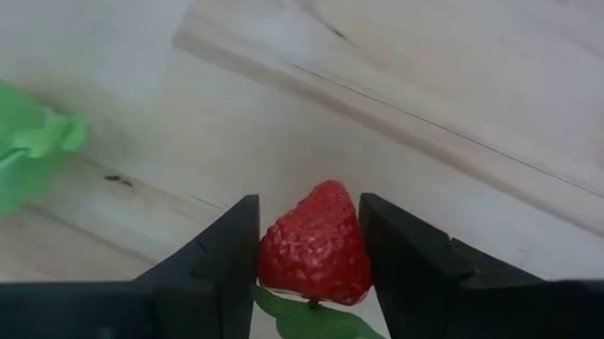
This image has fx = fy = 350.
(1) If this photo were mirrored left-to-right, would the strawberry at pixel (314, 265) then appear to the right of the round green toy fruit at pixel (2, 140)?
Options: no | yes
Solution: no
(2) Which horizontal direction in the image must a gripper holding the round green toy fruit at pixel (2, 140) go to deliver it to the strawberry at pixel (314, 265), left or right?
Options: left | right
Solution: right
